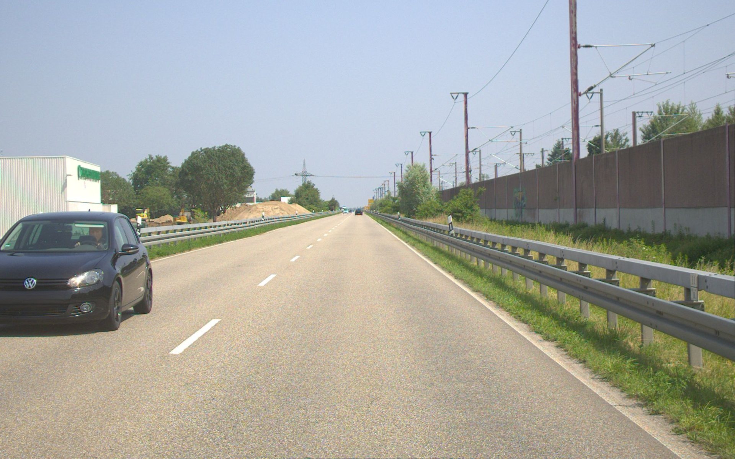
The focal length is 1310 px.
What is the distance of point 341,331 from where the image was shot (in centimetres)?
1609

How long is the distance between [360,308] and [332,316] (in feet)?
4.54

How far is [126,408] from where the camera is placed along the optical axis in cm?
995

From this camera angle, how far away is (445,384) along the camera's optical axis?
11.4 metres

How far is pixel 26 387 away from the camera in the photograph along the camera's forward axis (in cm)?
1101

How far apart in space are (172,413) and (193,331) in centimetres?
633

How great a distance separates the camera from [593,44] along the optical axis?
59.7 meters

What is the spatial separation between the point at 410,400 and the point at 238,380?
186cm

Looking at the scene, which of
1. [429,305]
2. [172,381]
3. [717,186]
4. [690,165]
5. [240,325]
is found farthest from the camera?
[690,165]

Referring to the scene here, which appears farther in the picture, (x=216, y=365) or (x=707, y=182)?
(x=707, y=182)

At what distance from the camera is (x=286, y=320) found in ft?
57.4

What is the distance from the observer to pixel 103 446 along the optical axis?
8.31 m

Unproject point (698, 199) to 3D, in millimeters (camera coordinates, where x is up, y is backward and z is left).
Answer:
(759, -39691, -10077)

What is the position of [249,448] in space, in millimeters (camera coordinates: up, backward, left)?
(-1395, -8224, 722)

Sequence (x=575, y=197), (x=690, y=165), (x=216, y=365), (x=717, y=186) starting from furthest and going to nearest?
(x=575, y=197), (x=690, y=165), (x=717, y=186), (x=216, y=365)

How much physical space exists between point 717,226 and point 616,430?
97.1 feet

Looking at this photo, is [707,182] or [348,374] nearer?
[348,374]

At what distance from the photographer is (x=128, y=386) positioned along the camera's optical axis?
36.5 ft

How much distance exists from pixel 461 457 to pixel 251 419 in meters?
1.93

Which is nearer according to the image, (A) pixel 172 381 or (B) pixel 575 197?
(A) pixel 172 381

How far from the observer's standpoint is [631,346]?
45.6ft

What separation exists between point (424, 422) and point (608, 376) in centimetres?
297

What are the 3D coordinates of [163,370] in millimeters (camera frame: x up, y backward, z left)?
(-1344, -12179, 1871)
